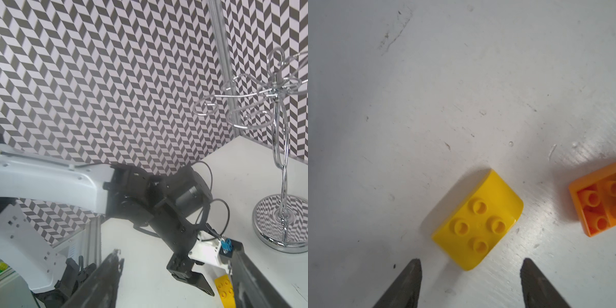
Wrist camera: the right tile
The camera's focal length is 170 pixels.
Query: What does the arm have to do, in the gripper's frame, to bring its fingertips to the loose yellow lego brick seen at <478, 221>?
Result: right 1.1 cm / up 1.0 cm / forward 1.8 cm
